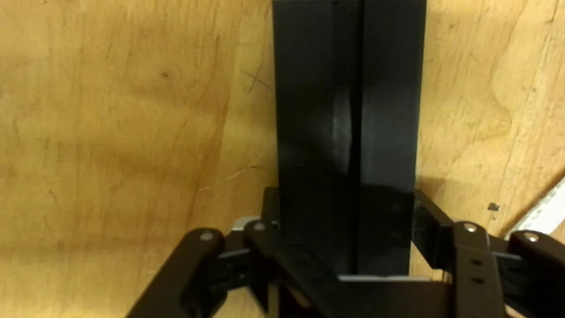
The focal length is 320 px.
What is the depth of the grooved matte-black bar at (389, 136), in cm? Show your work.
True size ≈ 2.5 cm
Endpoints: (361, 136), (417, 137)
Size in pixels = √((417 - 361)² + (137 - 136)²) = 56 px
Depth = focal length × true size / size in pixels = 320 × 2.5 / 56 = 14.3 cm
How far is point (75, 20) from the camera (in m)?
0.154
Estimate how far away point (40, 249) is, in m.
0.171
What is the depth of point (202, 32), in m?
0.157
